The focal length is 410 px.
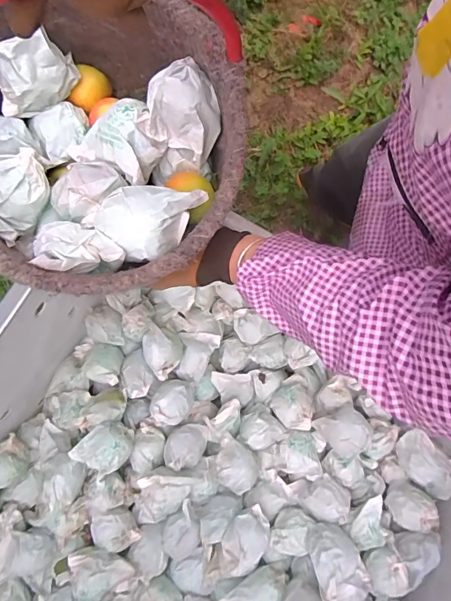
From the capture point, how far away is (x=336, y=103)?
1426 mm

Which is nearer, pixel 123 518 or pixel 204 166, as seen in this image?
pixel 204 166

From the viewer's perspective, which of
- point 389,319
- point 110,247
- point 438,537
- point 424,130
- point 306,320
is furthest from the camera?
point 438,537

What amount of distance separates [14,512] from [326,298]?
3.166 ft

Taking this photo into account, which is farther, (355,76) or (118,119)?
(355,76)

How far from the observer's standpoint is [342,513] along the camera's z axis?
963 millimetres

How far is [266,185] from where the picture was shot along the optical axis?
135.4 cm

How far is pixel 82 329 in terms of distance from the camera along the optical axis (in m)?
1.07

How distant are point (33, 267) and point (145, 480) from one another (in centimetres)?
69.1

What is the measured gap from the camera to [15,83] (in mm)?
509

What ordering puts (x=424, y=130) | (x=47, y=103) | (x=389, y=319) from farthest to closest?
(x=47, y=103) → (x=389, y=319) → (x=424, y=130)

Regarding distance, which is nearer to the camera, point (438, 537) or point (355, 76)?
point (438, 537)

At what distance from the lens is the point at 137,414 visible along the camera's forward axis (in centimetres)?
107.6

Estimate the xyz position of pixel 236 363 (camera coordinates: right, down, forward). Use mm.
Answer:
(31, 160, 1112)

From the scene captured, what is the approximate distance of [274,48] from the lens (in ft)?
4.89

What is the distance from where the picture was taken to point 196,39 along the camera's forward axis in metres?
0.46

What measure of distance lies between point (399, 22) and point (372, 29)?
112 millimetres

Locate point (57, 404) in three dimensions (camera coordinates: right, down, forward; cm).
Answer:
(-39.0, 23.5, 100.8)

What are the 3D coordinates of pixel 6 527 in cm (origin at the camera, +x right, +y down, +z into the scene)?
(-48.0, 49.1, 98.8)

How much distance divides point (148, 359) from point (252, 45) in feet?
4.11

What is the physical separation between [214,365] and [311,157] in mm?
790

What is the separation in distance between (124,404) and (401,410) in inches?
32.54

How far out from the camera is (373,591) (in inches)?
38.36
